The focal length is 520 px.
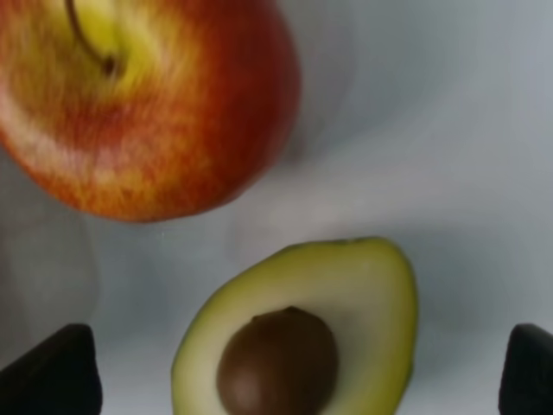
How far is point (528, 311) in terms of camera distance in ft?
0.671

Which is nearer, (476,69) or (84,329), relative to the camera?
(84,329)

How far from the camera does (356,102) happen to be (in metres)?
0.200

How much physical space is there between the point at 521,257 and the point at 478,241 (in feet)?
0.057

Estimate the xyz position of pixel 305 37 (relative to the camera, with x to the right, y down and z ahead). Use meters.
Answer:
(0.010, -0.064, 0.199)

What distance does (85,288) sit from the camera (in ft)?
0.694

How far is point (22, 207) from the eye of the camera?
0.683 ft

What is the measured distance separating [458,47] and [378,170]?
0.053 metres

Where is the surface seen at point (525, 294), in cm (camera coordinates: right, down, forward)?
(9.5, 3.3, 20.4)

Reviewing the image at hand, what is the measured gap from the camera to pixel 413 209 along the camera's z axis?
0.202 m

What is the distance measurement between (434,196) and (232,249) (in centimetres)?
8.0

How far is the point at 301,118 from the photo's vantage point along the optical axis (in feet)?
0.660

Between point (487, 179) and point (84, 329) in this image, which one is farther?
point (487, 179)

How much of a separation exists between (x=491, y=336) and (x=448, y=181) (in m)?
0.063

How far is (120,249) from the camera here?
210 millimetres

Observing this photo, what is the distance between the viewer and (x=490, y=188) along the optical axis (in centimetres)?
20.0

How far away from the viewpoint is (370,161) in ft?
0.661

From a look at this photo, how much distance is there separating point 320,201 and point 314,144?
0.86 inches

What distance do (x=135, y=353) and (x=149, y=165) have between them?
0.405 feet

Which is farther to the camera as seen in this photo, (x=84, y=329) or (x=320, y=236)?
(x=320, y=236)

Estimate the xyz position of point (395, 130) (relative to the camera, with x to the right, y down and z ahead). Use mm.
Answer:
(44, -30, 200)
